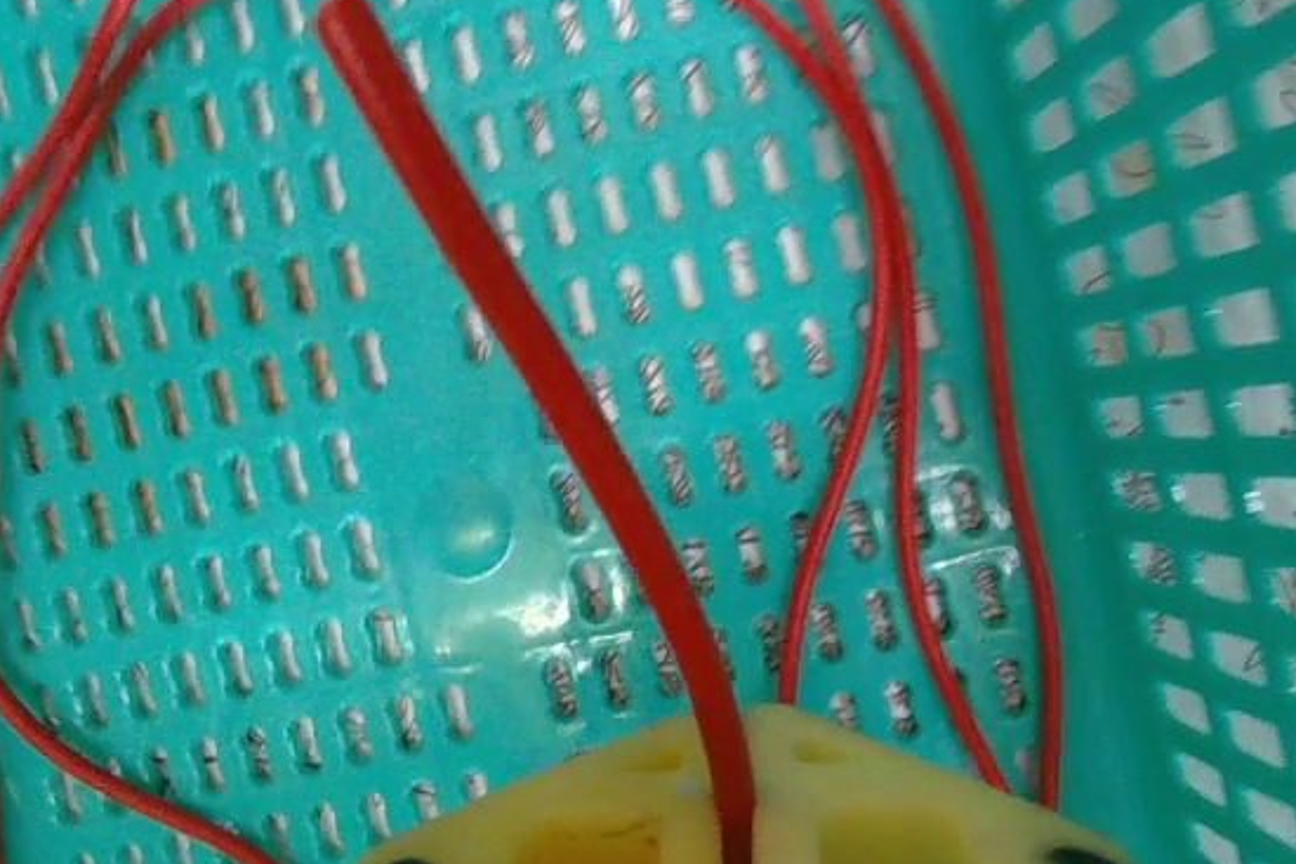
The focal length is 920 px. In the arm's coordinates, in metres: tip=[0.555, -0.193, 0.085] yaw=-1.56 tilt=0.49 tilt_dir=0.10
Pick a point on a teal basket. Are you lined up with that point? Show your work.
Teal basket: at (314, 582)
Where the gripper would land: (755, 638)
Offset right in the picture ≈ -0.075 m
Offset up in the picture ≈ 0.010 m
Picture right, in the arm's axes = (cos(yaw), sin(yaw)) = (cos(-1.56), sin(-1.56)) = (0.011, -1.000)
Picture up, in the arm's axes = (-sin(yaw), cos(yaw)) = (1.000, 0.011)
Move = offset right × picture right + offset up × picture up = -0.075 × (0.011, -1.000) + 0.010 × (1.000, 0.011) = (0.009, 0.075) m
Goal = tip + move = (0.555, -0.193) + (0.009, 0.075) = (0.564, -0.118) m
Length of the move = √(0.009² + 0.075²) = 0.076 m
Lined up (within 0.02 m)? 0.076 ≥ 0.02, so no
